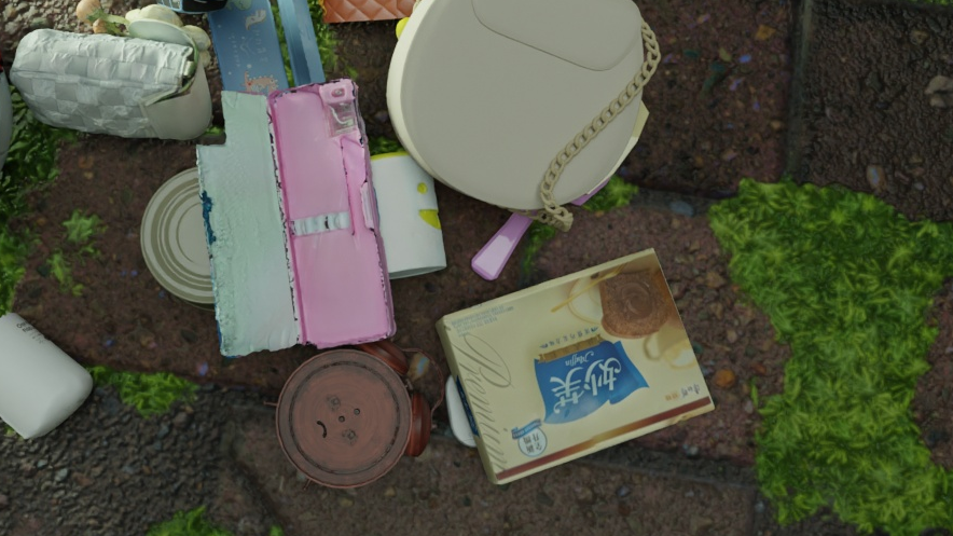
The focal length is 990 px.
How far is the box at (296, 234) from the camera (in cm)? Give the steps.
Edge pixels: (287, 89), (319, 348)
Actual size ≈ 22.5 cm
Size in pixels = √((319 - 287)² + (348 - 89)²) = 261 px
Distance from the camera = focal length · actual size / size in pixels = 990 · 22.5 / 261 = 85.3 cm
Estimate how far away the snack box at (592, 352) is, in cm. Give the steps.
Edge pixels: (462, 405), (684, 326)
Actual size ≈ 21.1 cm
Size in pixels = √((684 - 462)² + (405 - 326)²) = 236 px
Distance from the camera = focal length · actual size / size in pixels = 990 · 21.1 / 236 = 88.5 cm
